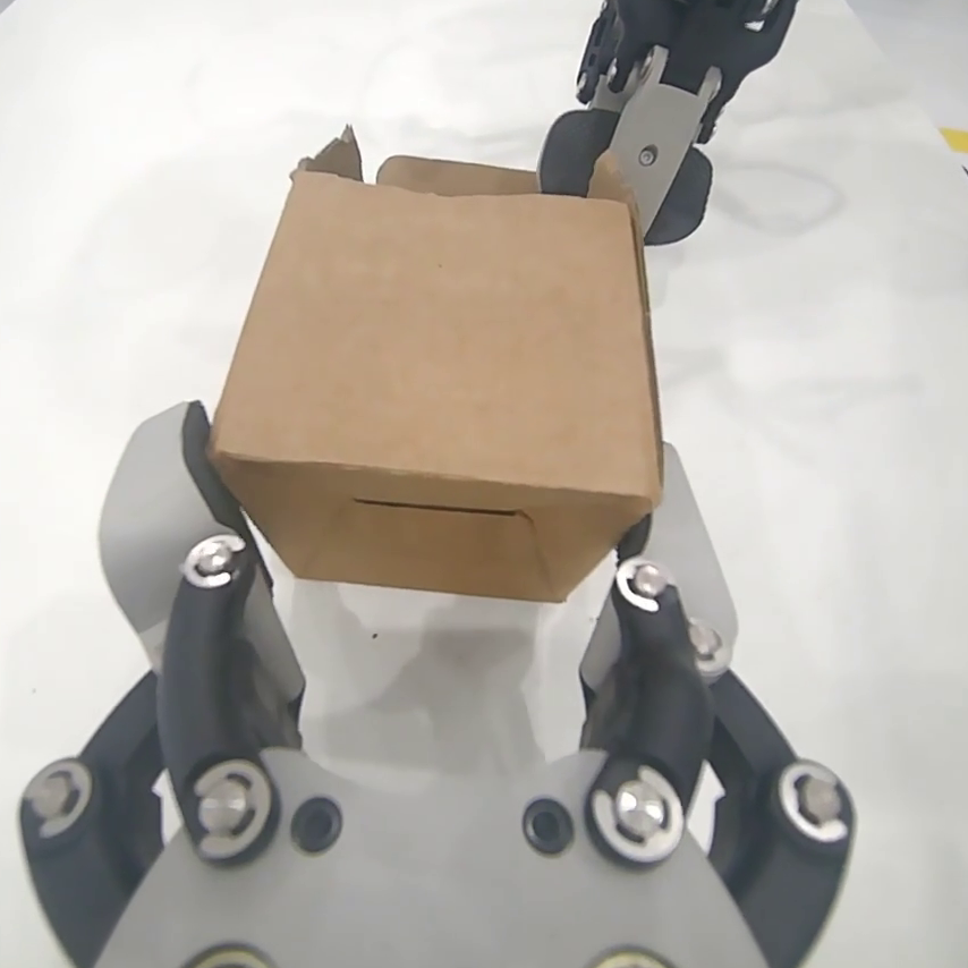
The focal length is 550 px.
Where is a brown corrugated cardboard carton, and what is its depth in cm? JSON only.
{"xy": [440, 407], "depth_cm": 9.4}
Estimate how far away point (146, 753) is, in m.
0.078
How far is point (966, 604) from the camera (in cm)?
16.4
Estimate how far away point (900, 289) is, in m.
0.232
